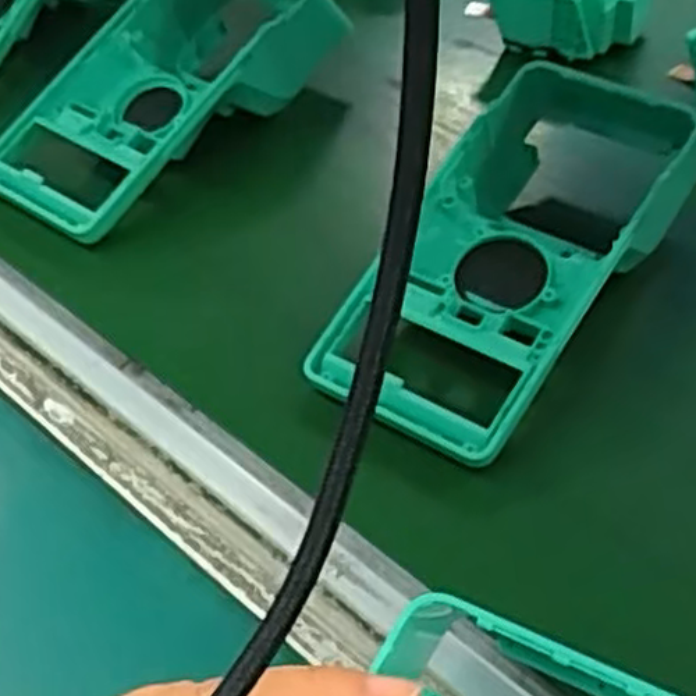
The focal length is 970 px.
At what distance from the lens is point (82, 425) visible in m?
0.36

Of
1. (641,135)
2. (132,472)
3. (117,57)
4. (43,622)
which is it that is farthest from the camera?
(117,57)

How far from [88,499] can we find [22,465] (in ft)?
0.10

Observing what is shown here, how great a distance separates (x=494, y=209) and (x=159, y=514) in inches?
7.72

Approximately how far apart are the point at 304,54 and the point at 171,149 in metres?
0.08

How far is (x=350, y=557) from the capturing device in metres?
0.31

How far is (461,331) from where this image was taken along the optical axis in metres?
0.36

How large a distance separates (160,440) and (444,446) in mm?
101

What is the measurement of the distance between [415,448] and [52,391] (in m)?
0.14

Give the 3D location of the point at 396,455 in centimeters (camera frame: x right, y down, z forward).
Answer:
(1.7, 3.8, 33.9)

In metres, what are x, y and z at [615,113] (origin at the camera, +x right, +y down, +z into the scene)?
(0.110, -0.095, 0.410)

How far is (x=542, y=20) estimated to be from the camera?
0.51 metres

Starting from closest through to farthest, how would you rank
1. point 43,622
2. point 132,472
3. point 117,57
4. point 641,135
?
point 43,622
point 132,472
point 641,135
point 117,57

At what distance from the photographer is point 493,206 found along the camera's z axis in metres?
0.42

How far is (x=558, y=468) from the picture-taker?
0.34m

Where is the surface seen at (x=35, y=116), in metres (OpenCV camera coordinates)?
(-0.146, -0.107, 0.471)

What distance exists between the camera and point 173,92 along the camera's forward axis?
489mm

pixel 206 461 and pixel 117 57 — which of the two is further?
pixel 117 57

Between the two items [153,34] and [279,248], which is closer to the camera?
[279,248]

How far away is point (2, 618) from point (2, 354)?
0.383 ft

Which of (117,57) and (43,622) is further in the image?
(117,57)

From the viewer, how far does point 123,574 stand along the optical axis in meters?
0.31

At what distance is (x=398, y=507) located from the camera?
32.9 centimetres
